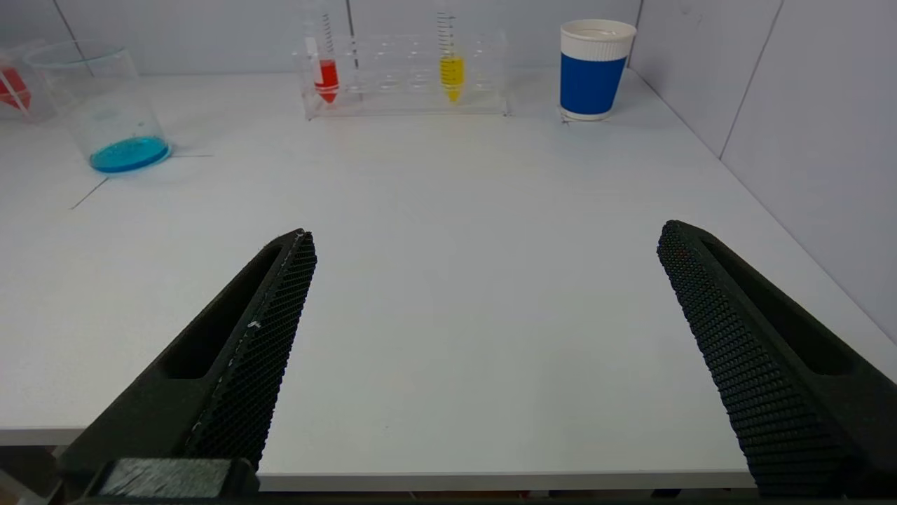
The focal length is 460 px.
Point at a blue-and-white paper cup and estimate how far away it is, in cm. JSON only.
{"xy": [596, 39], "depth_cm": 45.0}
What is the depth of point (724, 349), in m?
0.093
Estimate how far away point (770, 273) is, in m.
0.314
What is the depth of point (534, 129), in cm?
49.9
